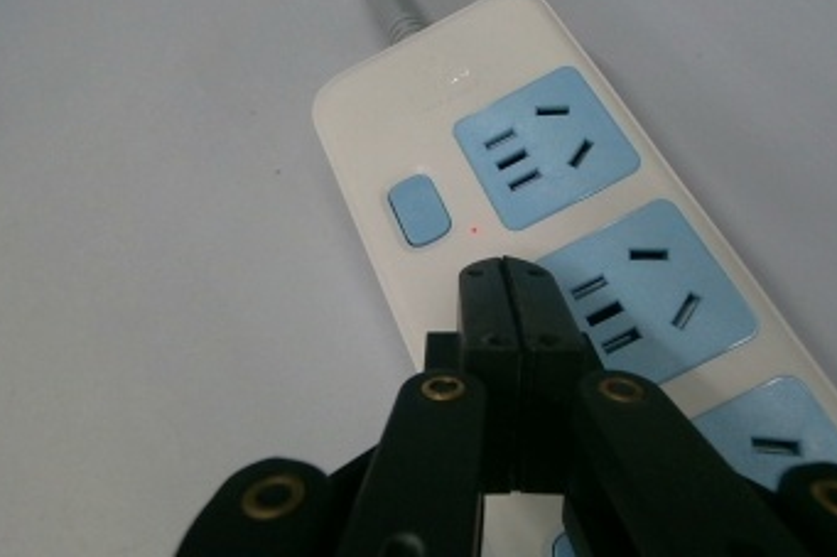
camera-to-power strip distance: 12.7 cm.
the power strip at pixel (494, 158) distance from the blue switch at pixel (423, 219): 2.2 cm.
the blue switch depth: 12.5 cm.
